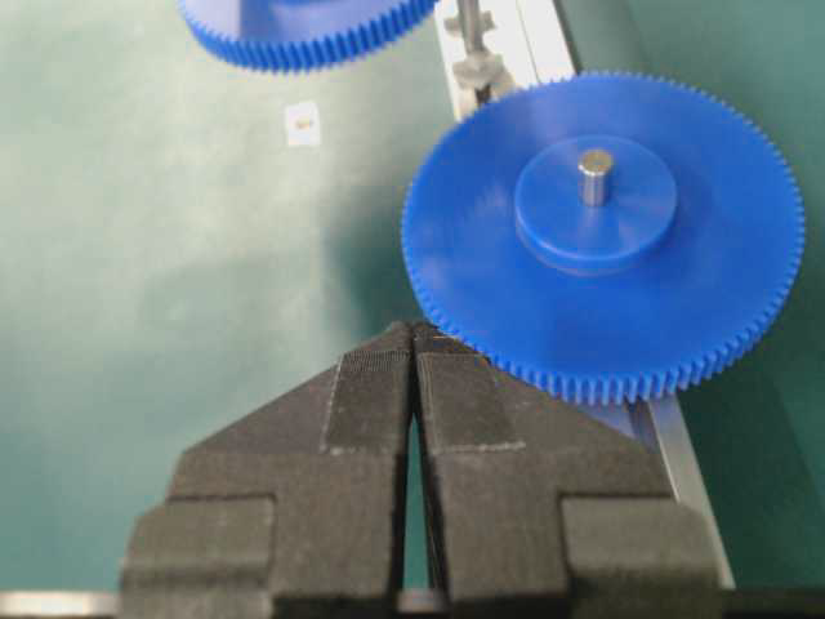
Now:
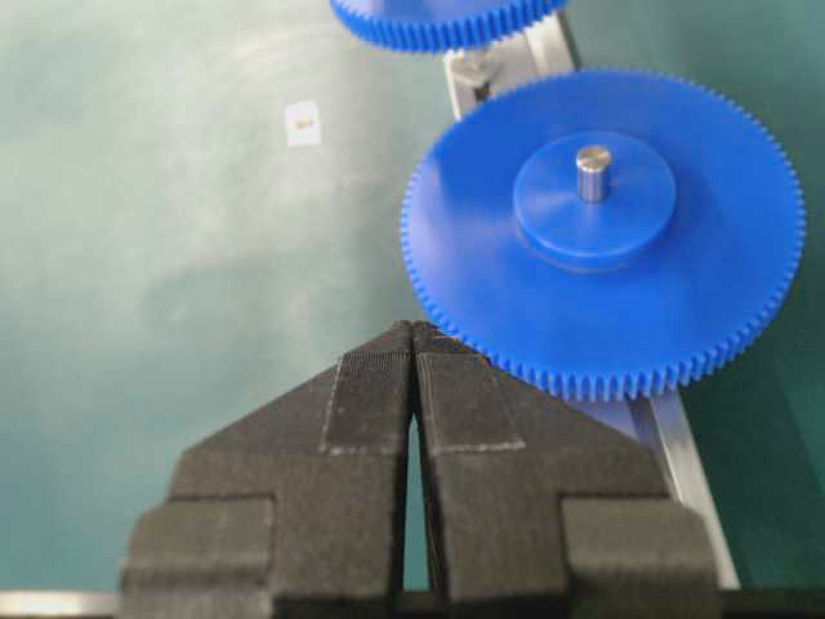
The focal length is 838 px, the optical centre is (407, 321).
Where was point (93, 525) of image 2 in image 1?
[90, 525]
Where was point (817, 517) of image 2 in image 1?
[815, 522]
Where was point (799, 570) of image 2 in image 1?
[797, 574]
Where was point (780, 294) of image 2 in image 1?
[779, 300]
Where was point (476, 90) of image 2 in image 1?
[477, 92]
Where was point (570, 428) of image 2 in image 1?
on the gripper
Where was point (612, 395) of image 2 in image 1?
[611, 398]
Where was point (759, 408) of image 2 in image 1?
[758, 412]
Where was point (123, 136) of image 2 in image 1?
[122, 134]
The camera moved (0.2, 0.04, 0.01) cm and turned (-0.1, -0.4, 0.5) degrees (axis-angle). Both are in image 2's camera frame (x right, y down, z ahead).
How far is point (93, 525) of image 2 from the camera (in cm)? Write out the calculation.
Same point in image 1: (90, 525)
Lens distortion: small
Without the rotation = (90, 525) rotated by (0.1, 0.4, -0.5) degrees = (99, 526)
Disparity in x = 99 − 93 = 6 px, too small to triangulate
Depth by eye ≈ 34.6 cm
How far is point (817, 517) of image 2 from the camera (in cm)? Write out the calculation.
Same point in image 1: (815, 522)
Lens distortion: small
Without the rotation = (815, 522) rotated by (0.1, 0.4, -0.5) degrees = (824, 518)
Disparity in x = 824 − 817 = 7 px, too small to triangulate
Depth by eye ≈ 30.1 cm
